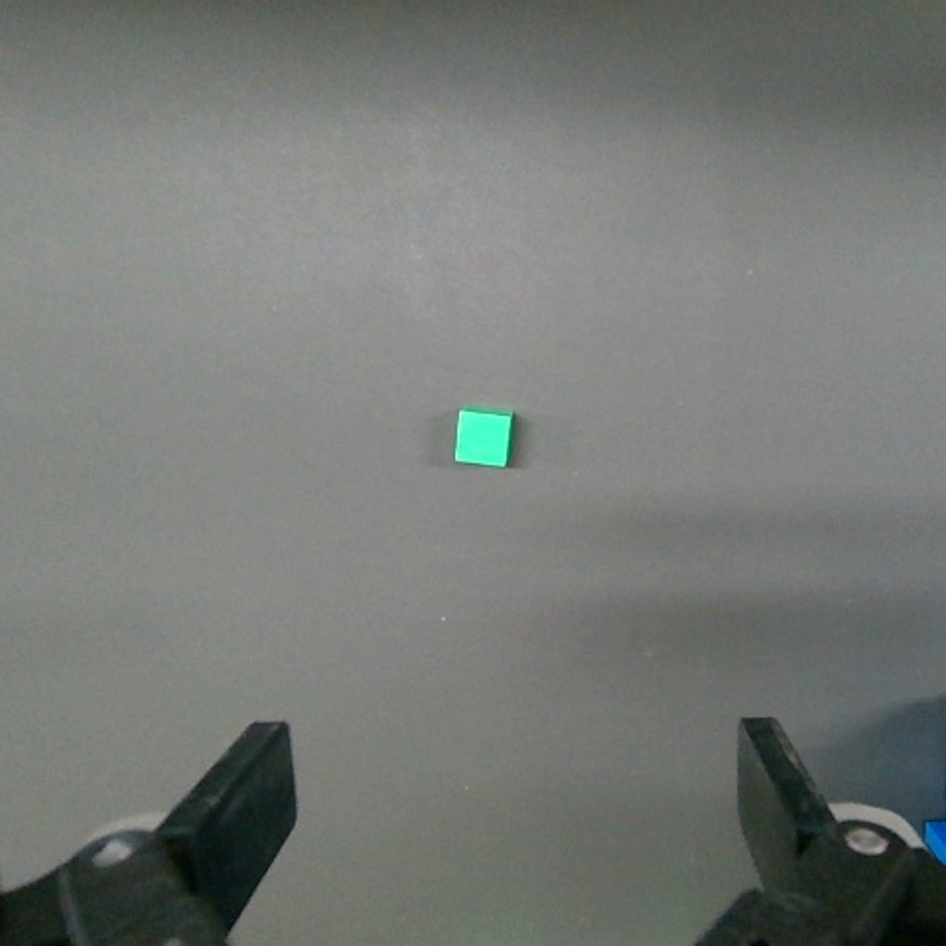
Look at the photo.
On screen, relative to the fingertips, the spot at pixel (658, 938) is lower.
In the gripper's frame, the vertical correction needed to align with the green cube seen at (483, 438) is 0.06 metres up.
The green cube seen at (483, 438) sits 0.39 metres from the gripper's fingertips.
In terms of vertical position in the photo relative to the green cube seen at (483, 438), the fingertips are further down.
